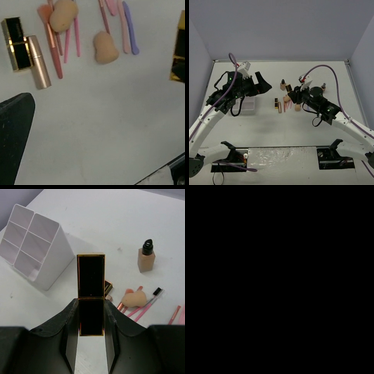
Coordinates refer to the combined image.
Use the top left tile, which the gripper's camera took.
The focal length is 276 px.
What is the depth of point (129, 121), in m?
0.513
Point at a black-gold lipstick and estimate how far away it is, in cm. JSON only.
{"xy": [14, 43], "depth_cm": 37.6}
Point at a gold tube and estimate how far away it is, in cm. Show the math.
Position in the image: (39, 64)
Edges: (29, 35), (44, 88)
Size in pixels = sqrt((44 - 29)^2 + (88 - 35)^2) = 55 px
Actual size: about 7.9 cm
Distance from the camera = focal length * actual size / size in pixels = 276 * 7.9 / 55 = 39.6 cm
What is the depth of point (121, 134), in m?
0.499
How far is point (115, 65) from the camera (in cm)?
50.4
